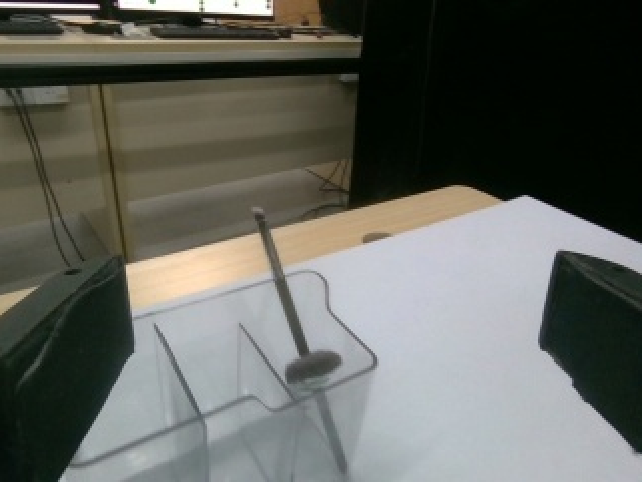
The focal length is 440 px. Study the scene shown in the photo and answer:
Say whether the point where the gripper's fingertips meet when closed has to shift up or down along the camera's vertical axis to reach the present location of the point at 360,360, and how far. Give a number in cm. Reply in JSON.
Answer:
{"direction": "down", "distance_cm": 4.8}

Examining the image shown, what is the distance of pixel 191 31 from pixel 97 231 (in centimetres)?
79.3

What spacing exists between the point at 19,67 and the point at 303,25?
150.6 centimetres

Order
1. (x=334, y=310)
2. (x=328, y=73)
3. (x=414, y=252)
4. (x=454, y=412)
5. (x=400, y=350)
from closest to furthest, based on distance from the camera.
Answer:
(x=454, y=412) → (x=400, y=350) → (x=334, y=310) → (x=414, y=252) → (x=328, y=73)

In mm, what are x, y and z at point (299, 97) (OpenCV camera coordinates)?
(-82, -542, 1644)

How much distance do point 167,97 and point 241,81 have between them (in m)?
0.265

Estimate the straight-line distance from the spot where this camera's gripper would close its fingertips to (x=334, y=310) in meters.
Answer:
0.252

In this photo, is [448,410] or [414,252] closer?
[448,410]

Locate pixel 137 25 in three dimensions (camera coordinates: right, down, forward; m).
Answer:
(-0.624, -0.732, 1.434)

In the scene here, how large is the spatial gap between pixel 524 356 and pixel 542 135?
0.954 meters

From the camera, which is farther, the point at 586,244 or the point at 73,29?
the point at 73,29

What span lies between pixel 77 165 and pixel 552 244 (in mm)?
1239

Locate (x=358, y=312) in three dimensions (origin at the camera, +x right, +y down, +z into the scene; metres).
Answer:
(0.030, 0.059, 0.364)

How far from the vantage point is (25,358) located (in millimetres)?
57

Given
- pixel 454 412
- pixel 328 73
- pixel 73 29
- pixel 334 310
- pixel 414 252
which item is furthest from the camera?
pixel 73 29

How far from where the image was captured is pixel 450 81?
52.80 inches

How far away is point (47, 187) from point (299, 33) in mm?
1120

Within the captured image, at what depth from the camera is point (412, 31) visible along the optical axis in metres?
1.297

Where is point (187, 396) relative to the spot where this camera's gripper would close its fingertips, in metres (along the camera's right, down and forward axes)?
(-0.051, 0.050, 0.043)

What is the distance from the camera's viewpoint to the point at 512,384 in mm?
313

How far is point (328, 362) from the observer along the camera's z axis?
0.151m

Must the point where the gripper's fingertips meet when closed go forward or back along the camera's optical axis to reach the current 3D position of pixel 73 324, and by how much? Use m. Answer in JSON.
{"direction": "back", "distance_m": 0.047}

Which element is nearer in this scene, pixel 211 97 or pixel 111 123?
pixel 111 123

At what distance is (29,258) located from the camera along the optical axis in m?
1.493

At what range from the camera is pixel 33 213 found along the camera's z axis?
120.0cm

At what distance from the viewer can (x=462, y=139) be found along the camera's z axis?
135.7cm

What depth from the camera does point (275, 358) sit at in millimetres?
230
